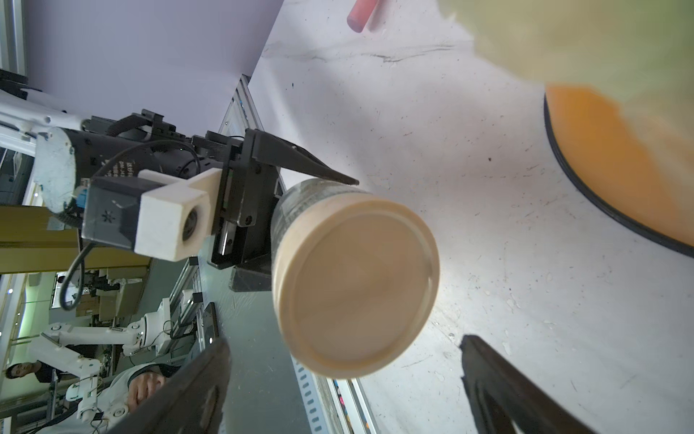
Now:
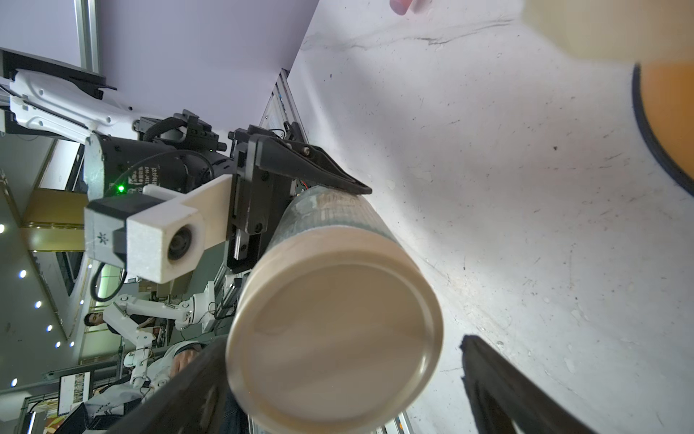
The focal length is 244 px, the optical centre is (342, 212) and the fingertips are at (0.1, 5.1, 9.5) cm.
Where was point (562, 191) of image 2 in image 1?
[496, 196]
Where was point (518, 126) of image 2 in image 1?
[460, 139]
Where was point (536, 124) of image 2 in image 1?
[474, 138]
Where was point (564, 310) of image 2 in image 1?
[501, 300]
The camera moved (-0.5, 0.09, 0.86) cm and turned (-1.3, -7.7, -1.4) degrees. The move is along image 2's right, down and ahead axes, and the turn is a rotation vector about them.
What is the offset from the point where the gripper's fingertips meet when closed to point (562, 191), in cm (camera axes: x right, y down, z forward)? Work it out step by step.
Same point in image 1: (496, 196)
Lens distortion: small
With the camera's turn undone = (496, 196) rotated by (1.3, 7.7, 1.4) degrees = (547, 193)
Parallax in x = 547 - 562 = -15 px
Pixels from centre = 547 - 342 = 205 px
Depth = (focal length × move right - pixels from centre × move ahead) / parallax = (244 × (-0.5) - 205 × 0.86) / (-15) = (-122 - 176.3) / (-15) = -298.3 / (-15) = 19.9 cm
Right of the camera ≈ 18.1 cm
Down from the camera ≈ -1.6 cm
From the fingertips = (right, down, depth) - fingertips = (18.1, -1.6, 19.9) - (0.1, 5.1, 9.5) = (18.0, -6.7, 10.4) cm
If I closed now, would that point be between the fingertips? no
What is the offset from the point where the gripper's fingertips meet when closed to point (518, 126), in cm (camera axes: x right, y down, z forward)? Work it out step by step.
Same point in image 1: (460, 139)
Lens distortion: small, but non-square pixels can throw off triangulation
Depth by eye ≈ 22.2 cm
Right of the camera ≈ 16.0 cm
Down from the camera ≈ -7.3 cm
From the fingertips = (right, down, depth) - fingertips = (16.0, -7.3, 22.2) - (0.1, 5.1, 9.5) = (15.9, -12.4, 12.7) cm
If I closed now, would that point be between the fingertips? no
